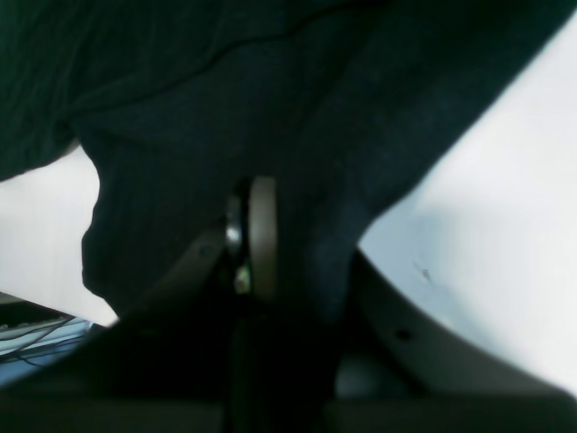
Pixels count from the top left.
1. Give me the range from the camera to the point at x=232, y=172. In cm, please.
19.9
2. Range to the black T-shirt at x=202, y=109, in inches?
8.9
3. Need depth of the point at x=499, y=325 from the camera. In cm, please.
15.5
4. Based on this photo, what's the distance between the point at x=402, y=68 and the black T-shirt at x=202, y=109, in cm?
13.3
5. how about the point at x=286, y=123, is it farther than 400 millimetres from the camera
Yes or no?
No
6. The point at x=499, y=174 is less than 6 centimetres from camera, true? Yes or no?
No
